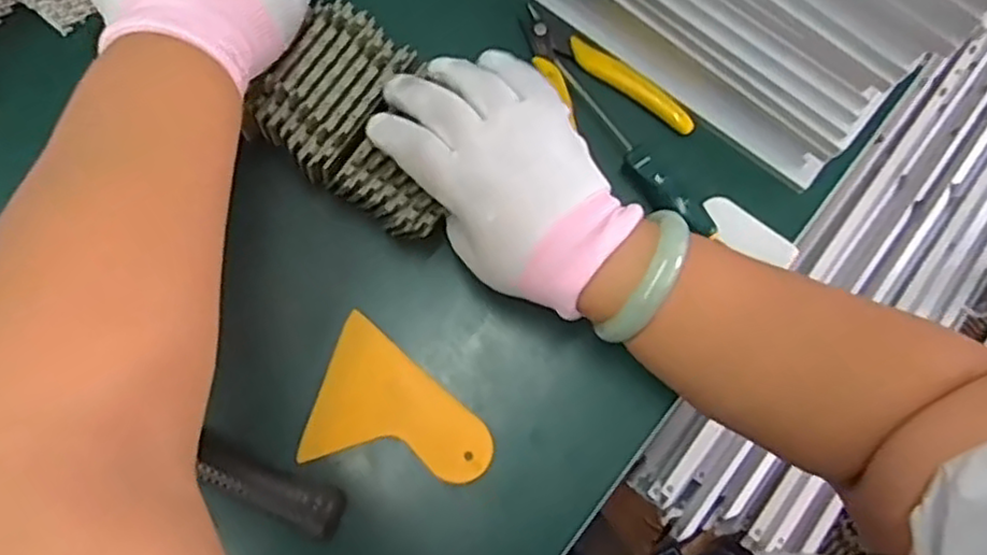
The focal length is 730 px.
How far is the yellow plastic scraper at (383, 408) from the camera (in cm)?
40.3
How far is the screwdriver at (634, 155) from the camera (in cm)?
43.2
